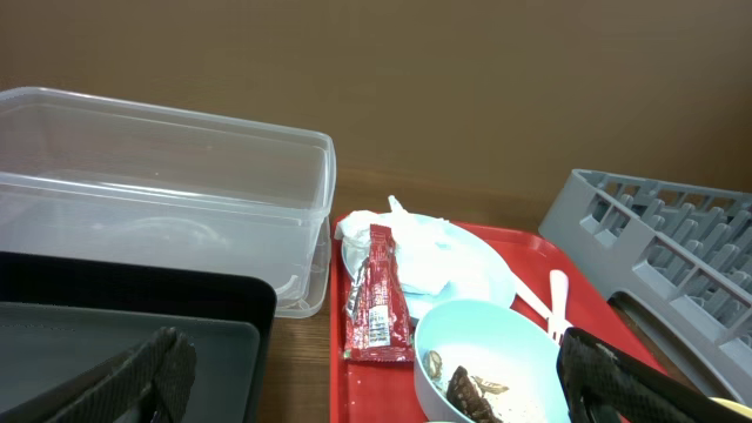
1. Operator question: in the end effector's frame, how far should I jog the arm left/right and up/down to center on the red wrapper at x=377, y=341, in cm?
0.1 right / 14.8 down
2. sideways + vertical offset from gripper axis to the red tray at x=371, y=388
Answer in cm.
0.3 left / 16.8 down
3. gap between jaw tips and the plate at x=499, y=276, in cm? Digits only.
34.7
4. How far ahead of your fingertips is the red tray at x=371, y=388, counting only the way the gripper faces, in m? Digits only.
0.124
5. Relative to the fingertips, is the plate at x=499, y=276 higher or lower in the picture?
higher
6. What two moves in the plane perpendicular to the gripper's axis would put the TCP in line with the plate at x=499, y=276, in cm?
13.4 right / 17.2 down
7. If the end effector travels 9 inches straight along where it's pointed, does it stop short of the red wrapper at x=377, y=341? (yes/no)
no
